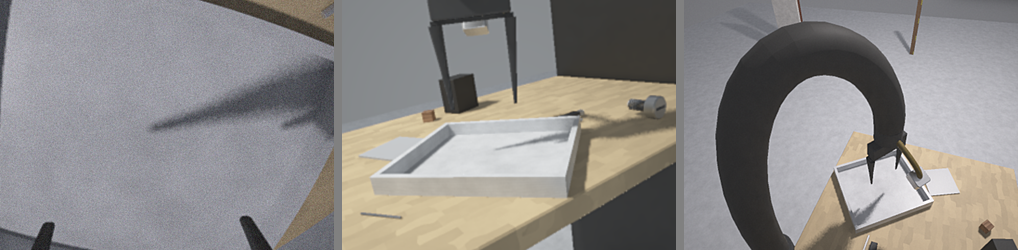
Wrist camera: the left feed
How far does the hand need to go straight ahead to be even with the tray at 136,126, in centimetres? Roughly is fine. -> roughly 7cm
